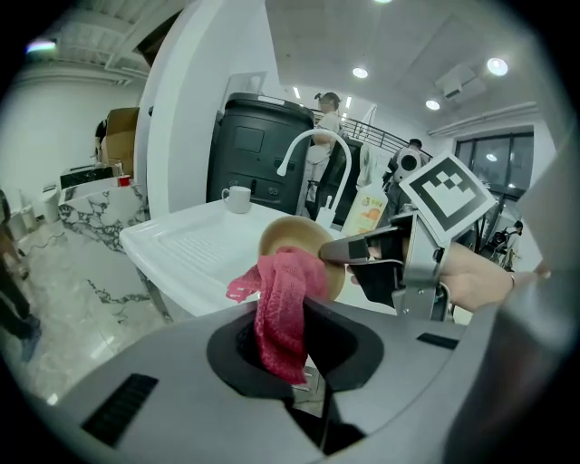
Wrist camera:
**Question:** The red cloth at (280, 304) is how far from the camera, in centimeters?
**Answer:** Close to 8.5 centimeters.

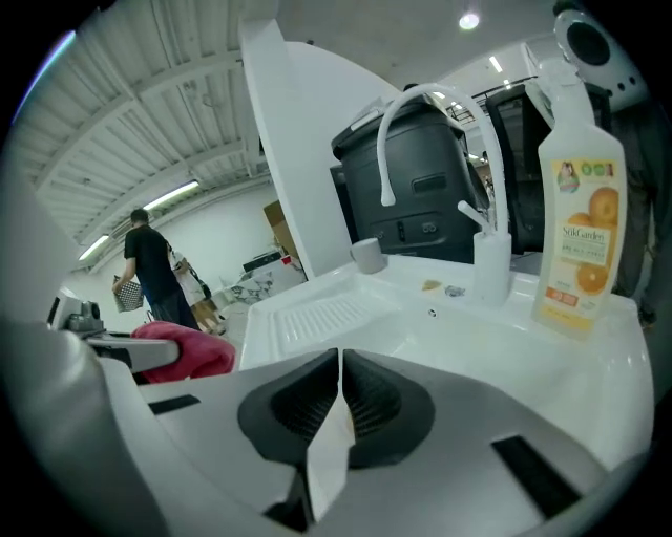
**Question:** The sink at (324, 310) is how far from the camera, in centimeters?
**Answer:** Close to 42.5 centimeters.

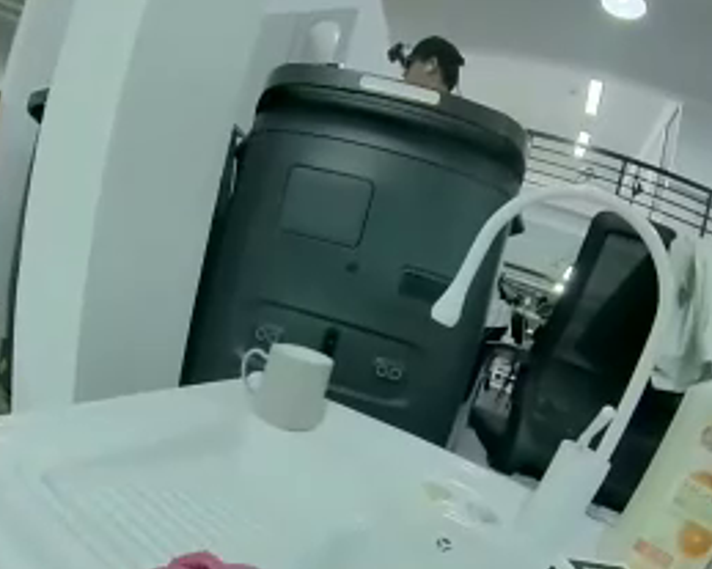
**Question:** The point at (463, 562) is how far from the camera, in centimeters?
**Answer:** Close to 38.2 centimeters.

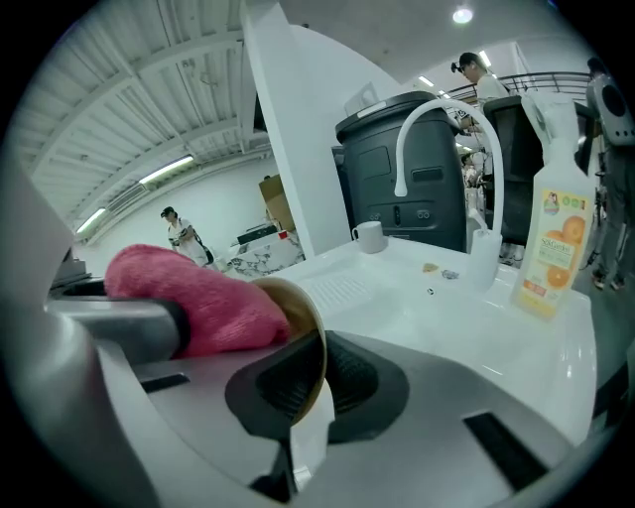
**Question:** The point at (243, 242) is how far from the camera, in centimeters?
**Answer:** Close to 165.9 centimeters.

